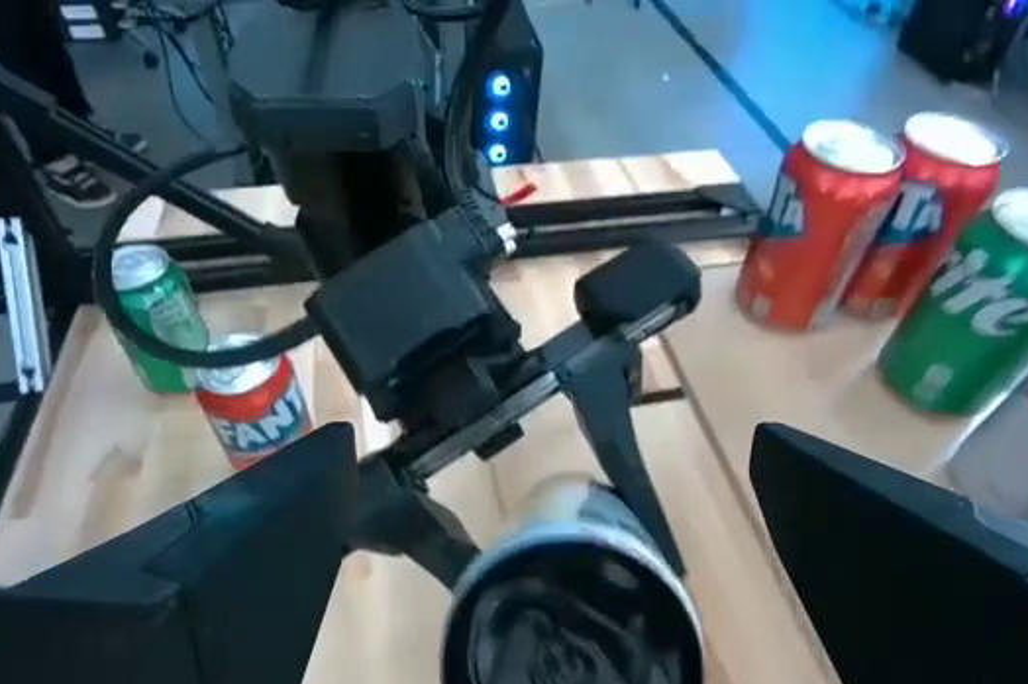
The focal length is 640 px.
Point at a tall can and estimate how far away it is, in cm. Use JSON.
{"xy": [838, 179], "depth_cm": 34.1}
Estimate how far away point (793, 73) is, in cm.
303.5
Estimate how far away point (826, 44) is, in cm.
329.8
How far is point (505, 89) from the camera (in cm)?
199.9
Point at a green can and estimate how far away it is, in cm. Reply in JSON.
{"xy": [1017, 277], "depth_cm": 30.3}
